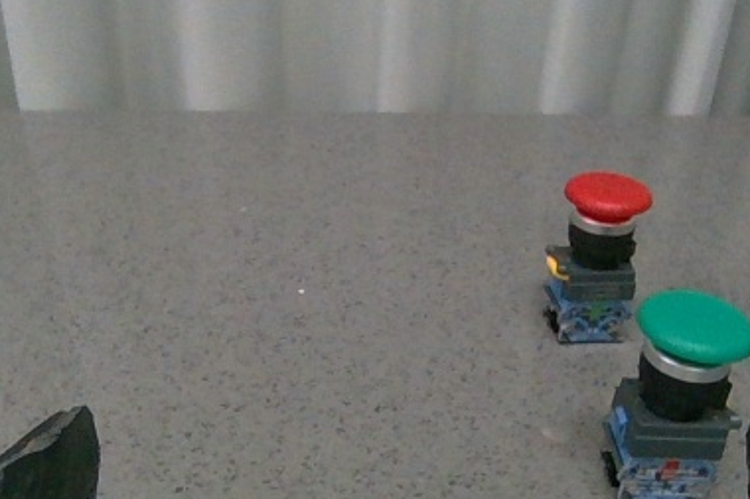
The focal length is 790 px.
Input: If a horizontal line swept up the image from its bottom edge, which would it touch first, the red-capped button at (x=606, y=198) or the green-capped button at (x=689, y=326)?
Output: the green-capped button
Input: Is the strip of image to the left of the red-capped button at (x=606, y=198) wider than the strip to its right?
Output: yes
